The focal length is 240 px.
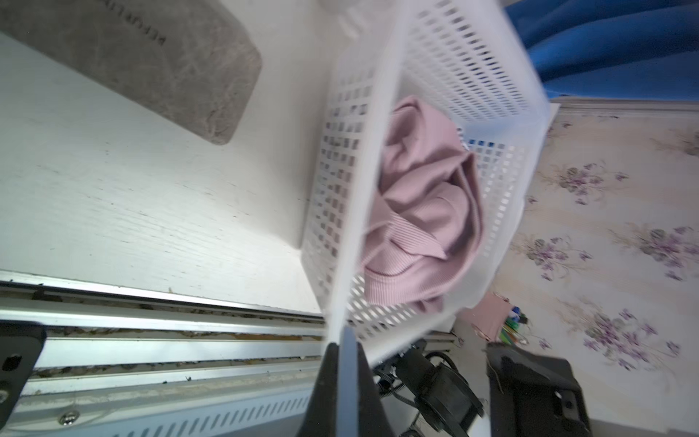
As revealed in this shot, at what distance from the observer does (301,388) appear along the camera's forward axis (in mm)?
338

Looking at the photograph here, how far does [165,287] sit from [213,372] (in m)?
0.11

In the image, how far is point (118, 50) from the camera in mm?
120

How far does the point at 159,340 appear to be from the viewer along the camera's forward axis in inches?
8.14

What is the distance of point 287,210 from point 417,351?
412 mm

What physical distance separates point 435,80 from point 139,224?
28.4cm

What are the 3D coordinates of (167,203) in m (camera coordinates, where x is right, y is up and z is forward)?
(-0.131, 0.008, 0.180)

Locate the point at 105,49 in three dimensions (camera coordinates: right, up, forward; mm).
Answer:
(-115, 75, 118)

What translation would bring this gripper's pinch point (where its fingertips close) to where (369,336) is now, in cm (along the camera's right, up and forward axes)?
(2.3, -5.7, 13.7)

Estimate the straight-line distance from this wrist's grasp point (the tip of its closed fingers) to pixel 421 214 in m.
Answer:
0.13

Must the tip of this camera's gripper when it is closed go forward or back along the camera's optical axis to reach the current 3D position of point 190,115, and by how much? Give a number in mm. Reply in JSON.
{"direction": "forward", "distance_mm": 51}

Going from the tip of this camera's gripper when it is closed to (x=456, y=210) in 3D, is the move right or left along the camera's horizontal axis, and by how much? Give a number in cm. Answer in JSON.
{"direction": "right", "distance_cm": 9.8}

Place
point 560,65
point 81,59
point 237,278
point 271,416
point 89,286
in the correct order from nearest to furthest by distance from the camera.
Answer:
point 81,59
point 89,286
point 237,278
point 560,65
point 271,416

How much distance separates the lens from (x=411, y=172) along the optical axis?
0.21 m

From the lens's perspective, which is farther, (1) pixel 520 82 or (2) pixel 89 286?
(1) pixel 520 82

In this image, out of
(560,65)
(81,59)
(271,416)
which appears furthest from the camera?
(271,416)

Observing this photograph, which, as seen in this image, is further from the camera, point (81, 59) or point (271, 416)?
point (271, 416)

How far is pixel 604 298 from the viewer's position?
0.58 m

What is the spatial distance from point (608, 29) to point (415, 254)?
0.28 metres

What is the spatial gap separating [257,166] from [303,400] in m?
0.32

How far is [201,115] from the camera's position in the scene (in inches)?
5.87

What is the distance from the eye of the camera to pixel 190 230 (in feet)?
0.64

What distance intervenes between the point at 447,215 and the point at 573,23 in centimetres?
26.5

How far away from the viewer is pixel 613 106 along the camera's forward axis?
2.169ft

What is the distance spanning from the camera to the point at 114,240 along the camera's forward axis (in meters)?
0.17

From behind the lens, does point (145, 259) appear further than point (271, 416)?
No

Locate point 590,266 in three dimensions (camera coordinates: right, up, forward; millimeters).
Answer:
(610, -119, 608)
